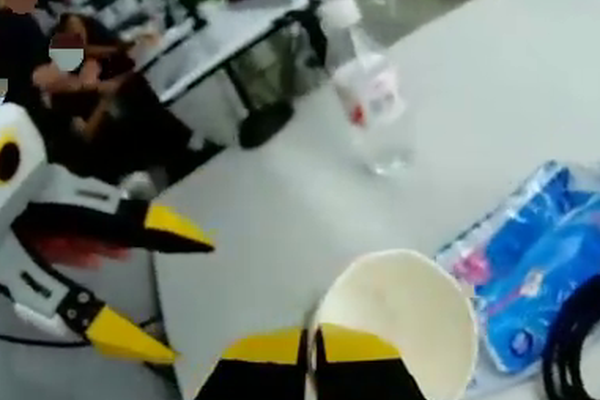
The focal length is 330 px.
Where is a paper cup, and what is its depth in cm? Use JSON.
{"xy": [396, 295], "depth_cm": 11.7}
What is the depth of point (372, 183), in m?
0.332
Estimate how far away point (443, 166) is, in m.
0.307
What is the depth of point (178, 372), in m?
0.251
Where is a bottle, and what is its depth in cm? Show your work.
Pixel: (359, 66)
Edges: (339, 95), (396, 74)
Span in pixels = sqrt((396 - 339)^2 + (95 - 74)^2) = 61 px
Physical span ≈ 5.2 cm
Depth = focal length * physical span / span in pixels = 330 * 5.2 / 61 = 28.1 cm
